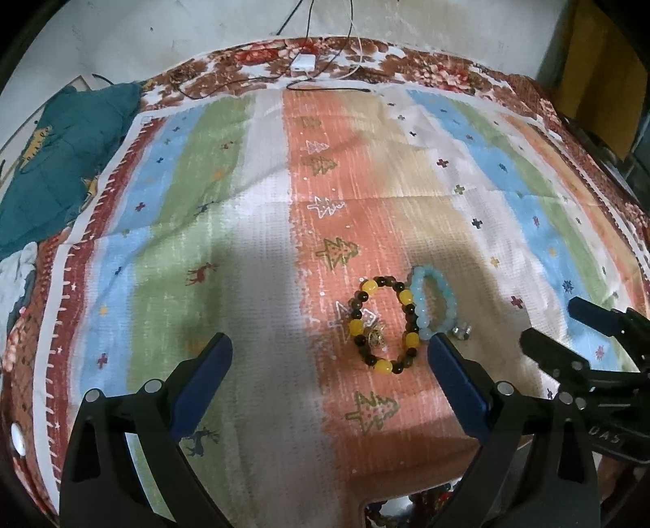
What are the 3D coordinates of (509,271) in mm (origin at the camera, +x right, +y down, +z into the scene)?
(215, 4, 243)

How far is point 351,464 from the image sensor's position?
0.149 meters

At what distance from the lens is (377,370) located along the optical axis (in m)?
0.189

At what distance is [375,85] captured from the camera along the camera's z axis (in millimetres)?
506

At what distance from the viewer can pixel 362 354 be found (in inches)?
7.72

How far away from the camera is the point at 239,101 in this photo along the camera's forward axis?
0.436 metres

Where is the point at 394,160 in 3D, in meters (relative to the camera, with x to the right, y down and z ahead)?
(0.093, -0.156, 0.329)

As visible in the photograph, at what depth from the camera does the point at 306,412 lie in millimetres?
169

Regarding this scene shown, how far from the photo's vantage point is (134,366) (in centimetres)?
17.2

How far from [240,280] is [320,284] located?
3.02 inches

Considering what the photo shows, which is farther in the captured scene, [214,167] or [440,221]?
[214,167]

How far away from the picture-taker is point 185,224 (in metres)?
0.251

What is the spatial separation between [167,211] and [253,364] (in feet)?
0.757

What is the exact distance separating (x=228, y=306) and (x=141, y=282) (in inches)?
4.55

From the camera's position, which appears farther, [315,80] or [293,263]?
[315,80]

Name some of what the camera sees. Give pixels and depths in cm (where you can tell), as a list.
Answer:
- light blue bead bracelet (433,305)
- dark-and-yellow bead bracelet (384,325)
- striped cloth (244,211): 26.6 cm
- teal pillow (61,142)

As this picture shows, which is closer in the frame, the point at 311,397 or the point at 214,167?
the point at 311,397

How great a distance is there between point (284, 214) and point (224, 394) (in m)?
0.193
